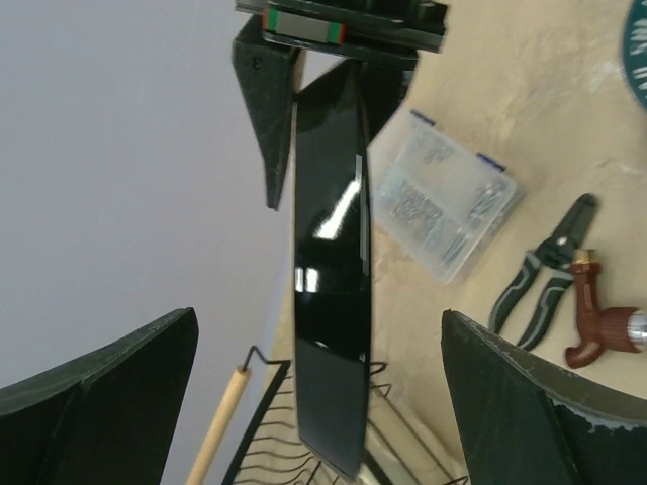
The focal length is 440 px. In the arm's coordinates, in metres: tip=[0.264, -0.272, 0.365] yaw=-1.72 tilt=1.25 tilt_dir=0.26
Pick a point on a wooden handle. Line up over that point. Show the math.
Wooden handle: at (240, 379)
Spot straight below the gripper: (628, 331)
Offset right in the picture ≈ -0.327 m
Offset up in the picture ≈ -0.051 m
Picture right, in the arm's axes = (cos(yaw), sin(yaw)) = (cos(-1.72), sin(-1.72)) = (-0.149, -0.989)
Picture up, in the arm's axes = (-sin(yaw), cos(yaw)) = (0.989, -0.149)
Move = offset right · picture right + offset up · picture up = -0.327 · (-0.149, -0.989) + (-0.051) · (0.989, -0.149) = (-0.002, 0.331) m
New position = tip + move = (0.264, -0.272) + (-0.002, 0.331) = (0.262, 0.059) m
Distance to move = √((-0.002)² + 0.331²) = 0.331 m
Lined up before moving (within 0.02 m)? 0.331 ≥ 0.02, so no
